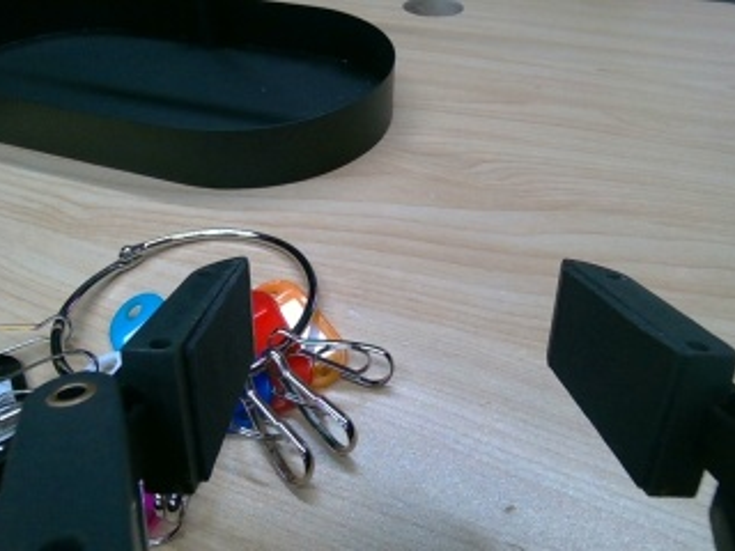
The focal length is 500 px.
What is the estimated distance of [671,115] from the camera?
279 mm

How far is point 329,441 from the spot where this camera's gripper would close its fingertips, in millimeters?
51

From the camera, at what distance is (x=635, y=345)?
0.075m

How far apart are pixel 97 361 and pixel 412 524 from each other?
0.108 meters

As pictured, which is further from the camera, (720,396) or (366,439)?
(366,439)

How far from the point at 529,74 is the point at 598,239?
159 mm

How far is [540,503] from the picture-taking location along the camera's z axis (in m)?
0.131

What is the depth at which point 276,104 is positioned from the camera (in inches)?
11.20

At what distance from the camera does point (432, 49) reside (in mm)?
345

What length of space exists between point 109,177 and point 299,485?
0.178 meters

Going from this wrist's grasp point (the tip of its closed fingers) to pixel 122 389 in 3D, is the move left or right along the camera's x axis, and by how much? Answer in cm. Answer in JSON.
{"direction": "left", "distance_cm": 4.1}

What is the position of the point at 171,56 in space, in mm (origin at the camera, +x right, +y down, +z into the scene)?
(-132, -148, 332)

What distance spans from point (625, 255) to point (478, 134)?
0.339ft

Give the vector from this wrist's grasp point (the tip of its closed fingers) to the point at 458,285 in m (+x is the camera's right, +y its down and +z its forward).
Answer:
(0.026, -0.003, 0.074)

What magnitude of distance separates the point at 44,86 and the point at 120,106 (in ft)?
0.212

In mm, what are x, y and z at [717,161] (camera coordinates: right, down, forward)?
(173, -56, 246)

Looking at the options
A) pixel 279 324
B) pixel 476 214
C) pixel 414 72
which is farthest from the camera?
pixel 414 72

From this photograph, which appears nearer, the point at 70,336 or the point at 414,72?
the point at 70,336

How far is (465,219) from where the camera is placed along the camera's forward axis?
8.40 inches

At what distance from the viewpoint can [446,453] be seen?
5.54 inches

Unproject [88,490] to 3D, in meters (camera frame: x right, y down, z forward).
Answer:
(-0.029, 0.022, 0.050)

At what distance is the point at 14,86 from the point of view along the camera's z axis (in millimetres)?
307

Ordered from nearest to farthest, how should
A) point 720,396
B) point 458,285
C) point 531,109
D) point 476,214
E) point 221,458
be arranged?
point 720,396 → point 221,458 → point 458,285 → point 476,214 → point 531,109

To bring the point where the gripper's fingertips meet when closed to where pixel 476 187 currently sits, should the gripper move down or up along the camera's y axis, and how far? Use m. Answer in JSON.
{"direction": "up", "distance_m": 0.047}

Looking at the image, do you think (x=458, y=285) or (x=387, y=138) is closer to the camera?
(x=458, y=285)

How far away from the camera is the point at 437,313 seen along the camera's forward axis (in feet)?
0.581

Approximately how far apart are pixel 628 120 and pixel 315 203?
7.22 inches
